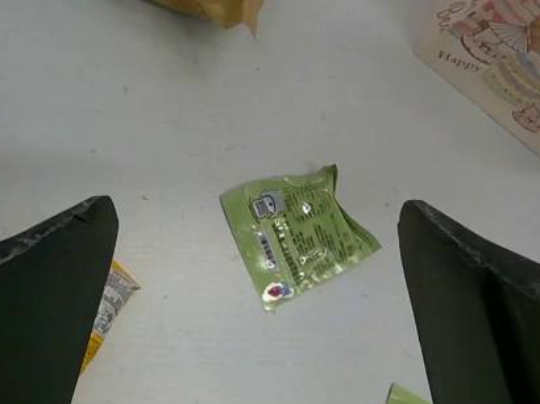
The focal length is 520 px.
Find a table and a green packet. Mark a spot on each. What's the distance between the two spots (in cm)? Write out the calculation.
Table: at (20, 95), depth ≈ 34.1 cm
Green packet: at (299, 233), depth ≈ 39.4 cm
Offset in the image plane ≈ 21.2 cm
Depth offset = 39.4 - 34.1 = 5.3 cm
Total distance = sqrt(offset in the image plane^2 + depth offset^2) = sqrt(21.2^2 + 5.3^2) = 21.9 cm
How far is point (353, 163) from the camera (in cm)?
44.5
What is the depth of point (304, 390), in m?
0.36
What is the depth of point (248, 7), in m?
0.35
